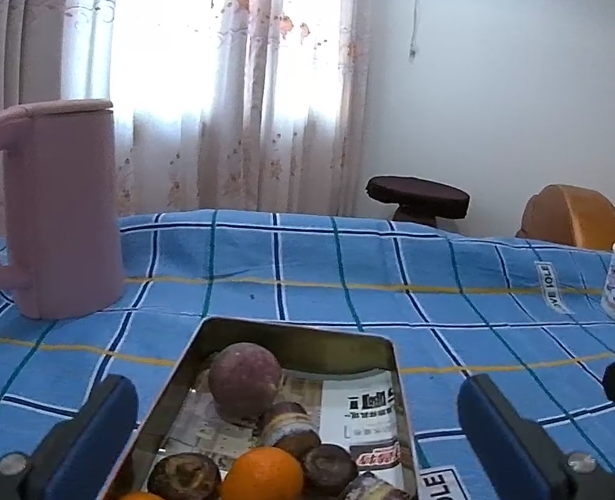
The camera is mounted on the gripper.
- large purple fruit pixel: column 245, row 378
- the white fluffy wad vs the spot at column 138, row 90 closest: Not found.
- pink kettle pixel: column 52, row 211
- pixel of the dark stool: column 416, row 195
